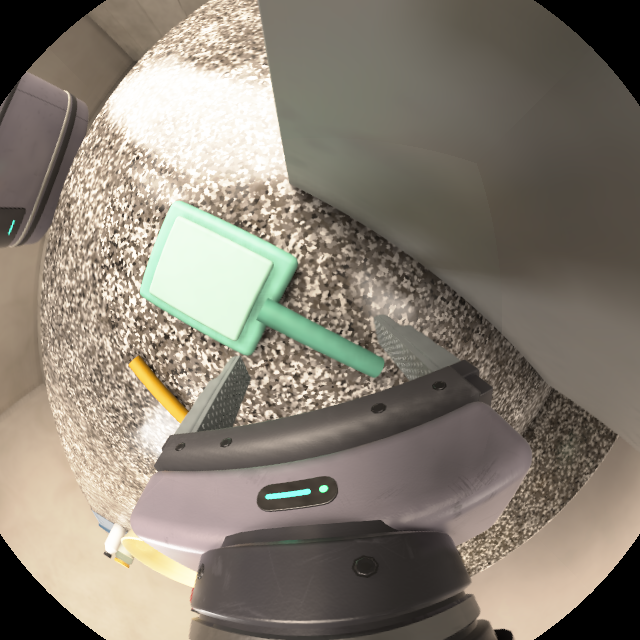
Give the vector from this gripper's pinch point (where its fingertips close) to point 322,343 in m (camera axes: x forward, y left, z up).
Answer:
(0.010, -0.010, 0.004)

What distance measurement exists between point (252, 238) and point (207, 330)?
94mm

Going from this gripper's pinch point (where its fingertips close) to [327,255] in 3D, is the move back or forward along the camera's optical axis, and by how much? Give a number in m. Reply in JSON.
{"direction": "forward", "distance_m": 0.022}

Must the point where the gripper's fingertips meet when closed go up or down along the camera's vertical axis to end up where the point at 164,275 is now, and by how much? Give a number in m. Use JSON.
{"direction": "up", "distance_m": 0.065}

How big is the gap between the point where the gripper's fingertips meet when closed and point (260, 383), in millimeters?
87

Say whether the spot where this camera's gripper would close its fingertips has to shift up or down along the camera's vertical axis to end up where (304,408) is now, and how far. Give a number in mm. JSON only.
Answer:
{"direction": "down", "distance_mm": 75}

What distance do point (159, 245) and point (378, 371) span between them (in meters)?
0.238

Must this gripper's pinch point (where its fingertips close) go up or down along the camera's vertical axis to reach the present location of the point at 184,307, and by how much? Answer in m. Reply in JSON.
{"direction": "up", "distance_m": 0.035}

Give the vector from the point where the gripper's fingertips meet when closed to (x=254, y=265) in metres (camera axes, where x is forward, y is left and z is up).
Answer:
(-0.002, 0.046, 0.069)

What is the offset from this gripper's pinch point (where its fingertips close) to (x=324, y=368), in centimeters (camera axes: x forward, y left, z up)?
(5.1, -1.3, -2.6)

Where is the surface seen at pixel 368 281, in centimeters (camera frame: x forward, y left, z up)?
(21.5, -4.6, 3.7)

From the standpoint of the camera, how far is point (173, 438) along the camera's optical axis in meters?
0.070

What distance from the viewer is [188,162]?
0.552 ft

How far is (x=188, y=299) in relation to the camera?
0.185 metres

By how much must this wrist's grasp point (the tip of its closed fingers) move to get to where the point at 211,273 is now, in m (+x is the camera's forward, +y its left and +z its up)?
(-0.003, 0.084, 0.064)

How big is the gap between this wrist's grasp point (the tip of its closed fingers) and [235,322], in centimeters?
7.0

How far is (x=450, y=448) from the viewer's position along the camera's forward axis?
0.041 metres

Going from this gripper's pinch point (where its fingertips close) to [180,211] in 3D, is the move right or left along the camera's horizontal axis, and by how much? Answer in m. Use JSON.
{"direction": "left", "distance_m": 0.118}

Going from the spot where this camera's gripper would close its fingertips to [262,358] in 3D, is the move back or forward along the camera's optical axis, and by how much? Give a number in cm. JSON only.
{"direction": "forward", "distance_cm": 4.4}

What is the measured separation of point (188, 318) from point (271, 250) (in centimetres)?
10.1
